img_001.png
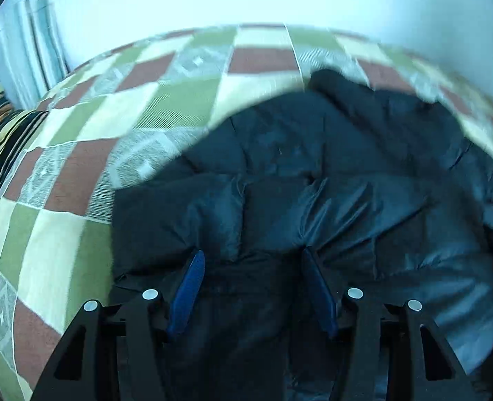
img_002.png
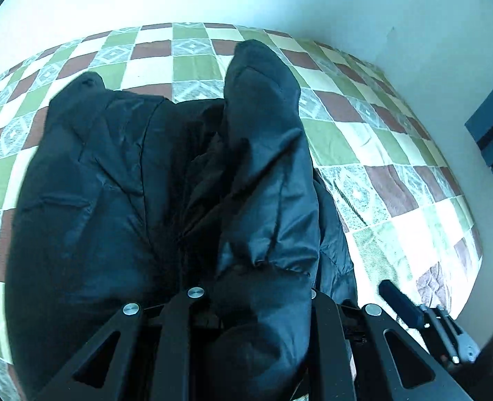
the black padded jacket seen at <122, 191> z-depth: 15.8 centimetres.
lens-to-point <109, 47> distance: 35.2 centimetres.
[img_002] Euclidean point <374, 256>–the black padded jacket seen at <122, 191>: 30.2 centimetres.
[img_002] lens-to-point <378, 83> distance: 60.9 centimetres.
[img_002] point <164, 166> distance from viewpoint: 16.4 centimetres.
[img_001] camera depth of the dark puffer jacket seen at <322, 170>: 12.3 centimetres.
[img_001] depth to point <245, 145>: 13.5 centimetres.
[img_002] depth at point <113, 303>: 11.4 centimetres.
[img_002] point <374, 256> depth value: 24.4 centimetres.
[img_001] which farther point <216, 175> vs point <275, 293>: Point <216, 175>.
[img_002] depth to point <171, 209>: 15.9 centimetres.
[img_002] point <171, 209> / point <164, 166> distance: 3.6 centimetres.
